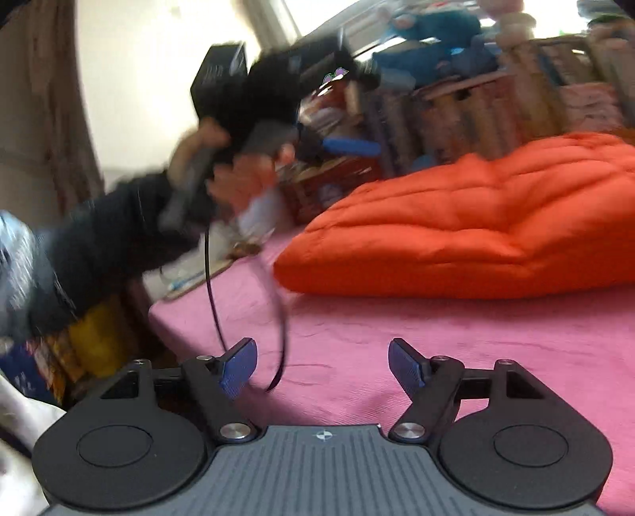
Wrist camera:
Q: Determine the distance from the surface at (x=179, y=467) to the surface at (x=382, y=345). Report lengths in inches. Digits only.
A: 7.4
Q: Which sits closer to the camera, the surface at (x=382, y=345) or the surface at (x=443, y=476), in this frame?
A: surface at (x=443, y=476)
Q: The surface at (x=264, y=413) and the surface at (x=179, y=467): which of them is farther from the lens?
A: surface at (x=264, y=413)
